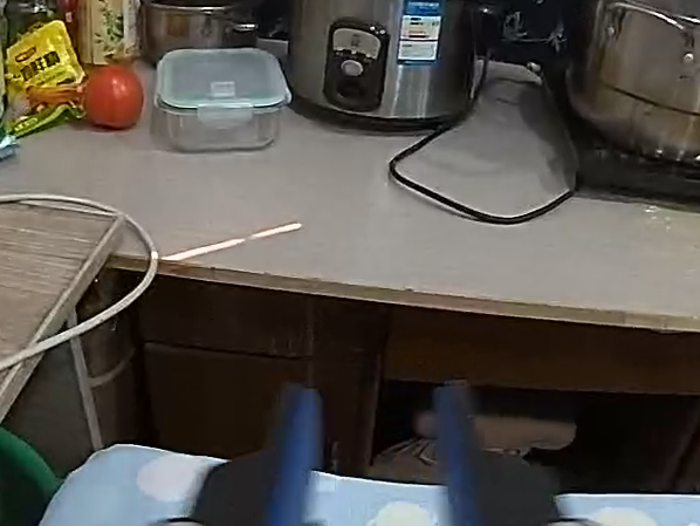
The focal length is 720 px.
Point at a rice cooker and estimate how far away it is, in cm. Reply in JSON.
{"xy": [388, 12], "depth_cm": 80.4}
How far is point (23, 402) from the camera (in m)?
0.669
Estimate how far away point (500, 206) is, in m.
0.753
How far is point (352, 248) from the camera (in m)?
0.658
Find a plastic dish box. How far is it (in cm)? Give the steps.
Pixel: (219, 96)
Edges: (154, 100), (289, 97)
Size in the image = √((289 - 154)² + (100 - 97)²) = 135 px
Actual size ≈ 15.0 cm
Distance from the camera = focal length × actual size / size in the image = 720 × 15.0 / 135 = 80.0 cm
